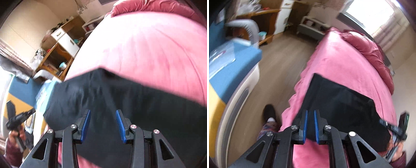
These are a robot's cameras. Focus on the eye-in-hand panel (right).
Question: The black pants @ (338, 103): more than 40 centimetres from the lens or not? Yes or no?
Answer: No.

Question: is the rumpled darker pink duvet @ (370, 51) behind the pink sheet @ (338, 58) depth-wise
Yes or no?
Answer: Yes.

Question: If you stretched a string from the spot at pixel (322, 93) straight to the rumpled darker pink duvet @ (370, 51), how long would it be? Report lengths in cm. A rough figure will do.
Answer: 117

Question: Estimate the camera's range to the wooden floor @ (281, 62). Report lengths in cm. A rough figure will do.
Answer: 84

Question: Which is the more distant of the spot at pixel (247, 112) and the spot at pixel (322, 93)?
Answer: spot at pixel (247, 112)

